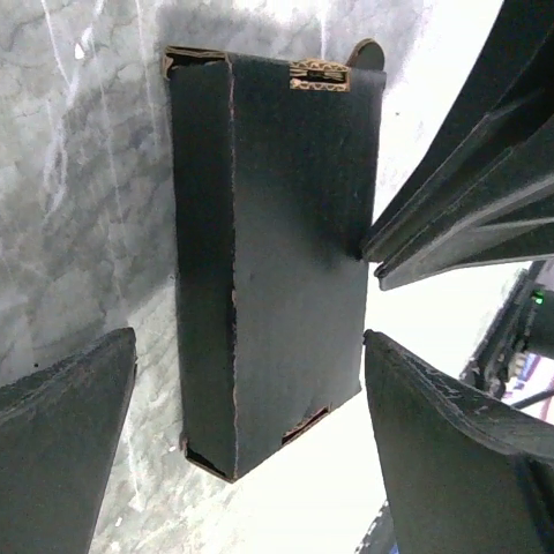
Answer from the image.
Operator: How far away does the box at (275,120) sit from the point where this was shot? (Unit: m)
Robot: 0.137 meters
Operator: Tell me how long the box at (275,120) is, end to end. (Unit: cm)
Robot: 12.8 centimeters
